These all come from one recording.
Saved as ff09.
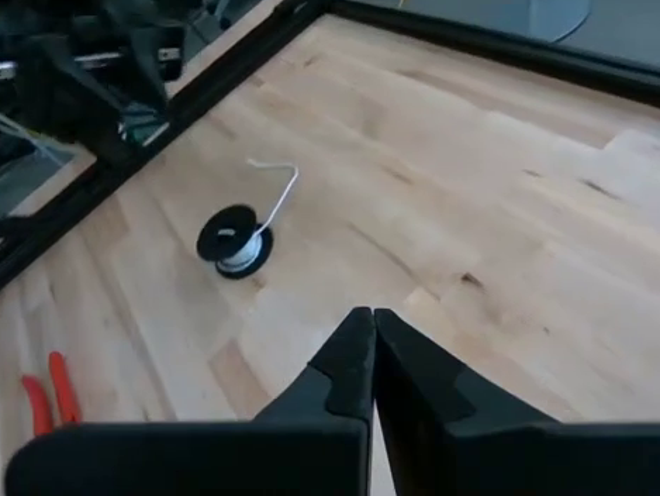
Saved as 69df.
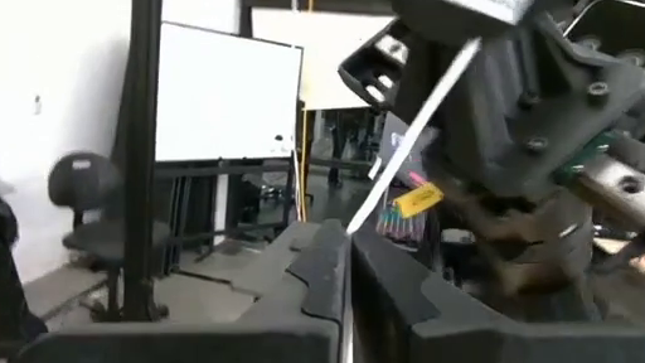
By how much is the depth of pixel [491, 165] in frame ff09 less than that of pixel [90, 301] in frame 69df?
197.1 centimetres
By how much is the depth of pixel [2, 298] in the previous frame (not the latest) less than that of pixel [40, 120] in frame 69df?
190.5 centimetres
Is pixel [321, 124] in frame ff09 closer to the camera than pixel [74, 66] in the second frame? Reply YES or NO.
YES
